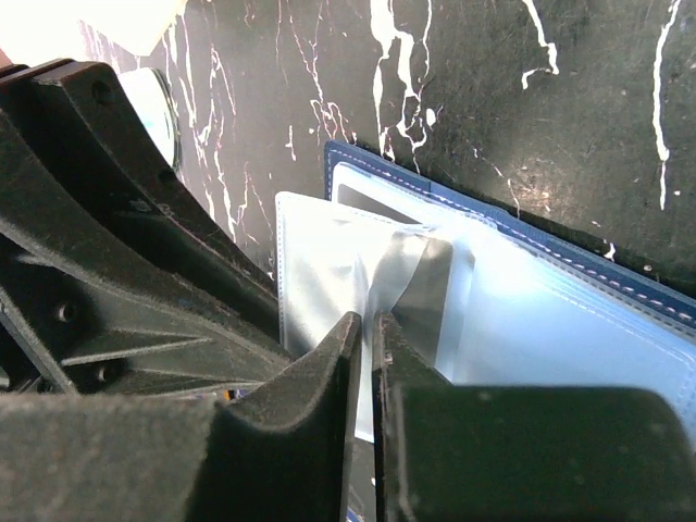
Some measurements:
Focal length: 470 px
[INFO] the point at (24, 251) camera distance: 13.8 cm
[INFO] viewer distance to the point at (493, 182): 12.7 cm
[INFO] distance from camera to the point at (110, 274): 13.9 cm
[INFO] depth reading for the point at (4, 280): 13.5 cm
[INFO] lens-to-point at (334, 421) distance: 9.9 cm
